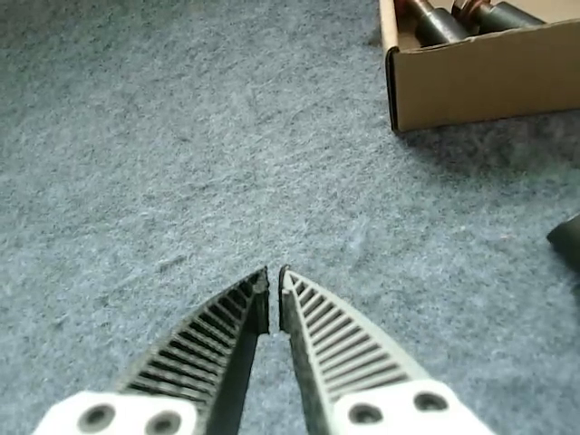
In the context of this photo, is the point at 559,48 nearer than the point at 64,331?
Yes

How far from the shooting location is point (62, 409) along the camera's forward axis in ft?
0.235

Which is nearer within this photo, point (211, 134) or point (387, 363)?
point (387, 363)

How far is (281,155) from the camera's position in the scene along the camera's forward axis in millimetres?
208

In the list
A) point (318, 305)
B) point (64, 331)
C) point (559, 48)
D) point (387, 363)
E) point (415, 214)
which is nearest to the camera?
point (387, 363)

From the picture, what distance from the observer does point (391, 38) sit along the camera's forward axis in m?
0.149

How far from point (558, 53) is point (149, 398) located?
0.538 feet

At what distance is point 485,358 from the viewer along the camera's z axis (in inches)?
5.79

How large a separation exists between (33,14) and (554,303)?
41.2cm

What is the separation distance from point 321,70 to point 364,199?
0.084 m

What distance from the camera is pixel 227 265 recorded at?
0.191m

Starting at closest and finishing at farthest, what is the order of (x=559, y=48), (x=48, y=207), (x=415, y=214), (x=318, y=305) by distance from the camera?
(x=318, y=305) → (x=559, y=48) → (x=415, y=214) → (x=48, y=207)

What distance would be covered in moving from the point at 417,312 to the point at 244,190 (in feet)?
0.327

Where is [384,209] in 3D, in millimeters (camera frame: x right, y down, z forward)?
(42, -3, 180)

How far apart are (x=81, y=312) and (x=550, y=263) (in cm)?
21.0

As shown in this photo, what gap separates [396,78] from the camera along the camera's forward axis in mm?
159

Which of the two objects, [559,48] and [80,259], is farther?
[80,259]

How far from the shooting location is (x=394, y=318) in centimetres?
16.1

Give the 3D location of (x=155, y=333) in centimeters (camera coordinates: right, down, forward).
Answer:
(-6.2, 5.3, 18.8)

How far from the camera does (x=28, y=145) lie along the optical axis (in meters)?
0.269

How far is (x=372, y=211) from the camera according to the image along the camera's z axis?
7.15 inches

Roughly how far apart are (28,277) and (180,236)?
0.092m

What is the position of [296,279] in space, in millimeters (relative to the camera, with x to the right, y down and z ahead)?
(2, 19, 125)
